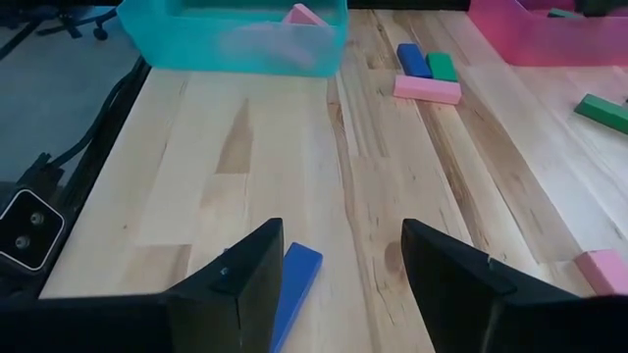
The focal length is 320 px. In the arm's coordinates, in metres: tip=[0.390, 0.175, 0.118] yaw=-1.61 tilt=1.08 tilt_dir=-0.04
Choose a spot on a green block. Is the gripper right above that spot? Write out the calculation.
Green block: pixel (596, 108)
Where the gripper would land: (334, 335)
Gap right in the image ~ 0.297 m
Gap up in the image ~ 0.234 m
Image right, in the arm's axes = (cos(yaw), sin(yaw)) = (cos(-1.61), sin(-1.61)) = (-0.039, -0.999)
Image up, in the arm's axes = (-sin(yaw), cos(yaw)) = (0.999, -0.039)
Move = gap right * image right + gap up * image up = 0.297 * (-0.039, -0.999) + 0.234 * (0.999, -0.039) = (0.222, -0.306) m
Goal = tip + move = (0.390, 0.175) + (0.222, -0.306) = (0.612, -0.131) m
Length of the move = sqrt(0.222**2 + (-0.306)**2) = 0.378 m
Lined up (within 0.02 m)? 0.378 >= 0.02, so no
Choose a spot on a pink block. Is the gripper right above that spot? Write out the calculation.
Pink block: pixel (422, 88)
Where the gripper would land: (334, 335)
Gap right in the image ~ 0.105 m
Gap up in the image ~ 0.256 m
Image right, in the arm's axes = (cos(yaw), sin(yaw)) = (cos(-1.61), sin(-1.61)) = (-0.039, -0.999)
Image up, in the arm's axes = (-sin(yaw), cos(yaw)) = (0.999, -0.039)
Move = gap right * image right + gap up * image up = 0.105 * (-0.039, -0.999) + 0.256 * (0.999, -0.039) = (0.252, -0.115) m
Goal = tip + move = (0.390, 0.175) + (0.252, -0.115) = (0.642, 0.060) m
Length of the move = sqrt(0.252**2 + (-0.115)**2) = 0.277 m
Lined up (within 0.02 m)? 0.277 >= 0.02, so no
